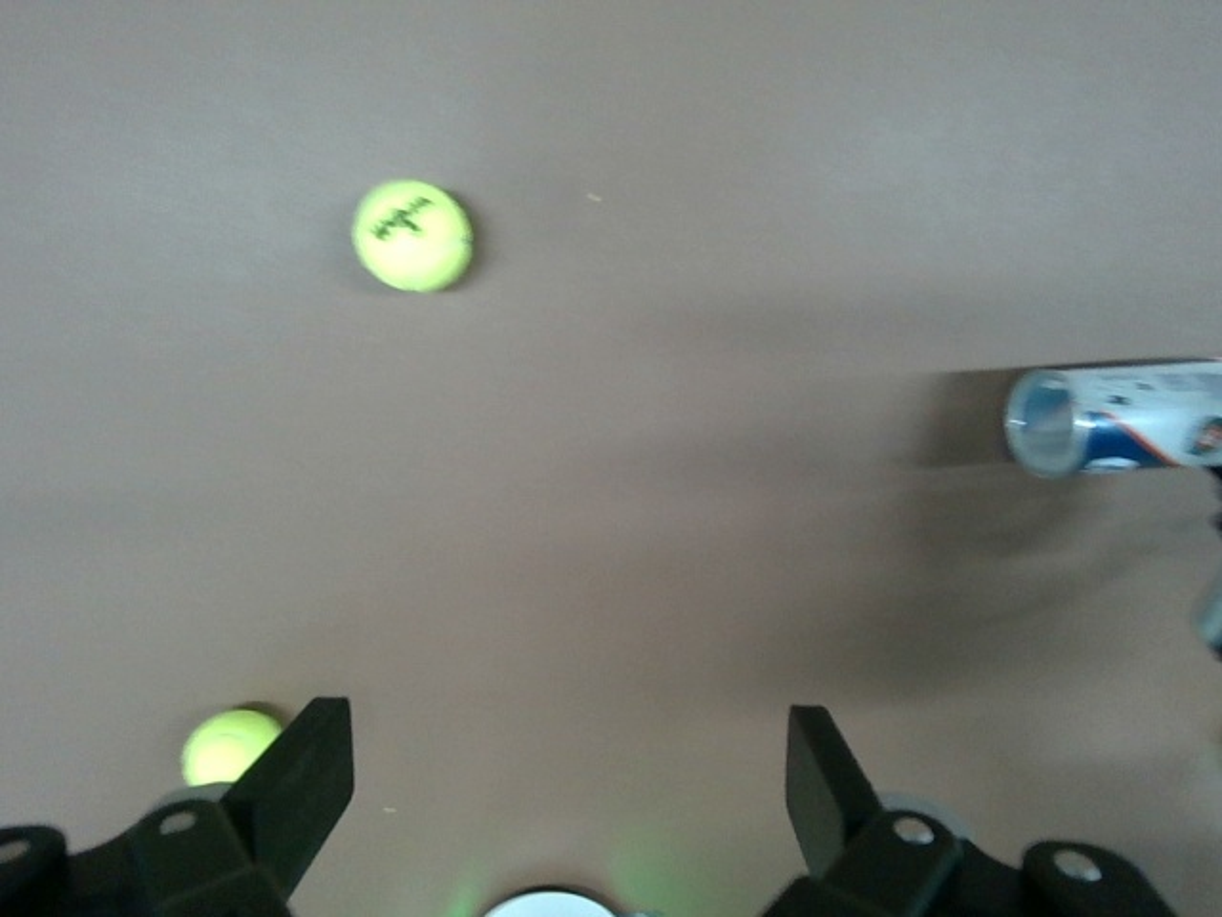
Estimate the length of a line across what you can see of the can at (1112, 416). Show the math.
Actual size ≈ 7.6 cm
Opposite edges: (1110, 366), (1116, 471)
Size in the image = √((1116 − 1110)² + (471 − 366)²) = 105 px
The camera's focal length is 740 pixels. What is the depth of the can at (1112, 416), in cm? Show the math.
Distance = focal length × actual size ÷ size in the image = 740 × 7.6 ÷ 105 = 53.6 cm
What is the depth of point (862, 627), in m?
0.62
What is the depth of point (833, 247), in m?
0.53
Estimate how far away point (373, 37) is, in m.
0.47
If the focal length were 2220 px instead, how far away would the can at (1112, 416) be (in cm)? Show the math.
Distance = focal length × actual size ÷ size in the image = 2220 × 7.6 ÷ 105 = 160.7 cm
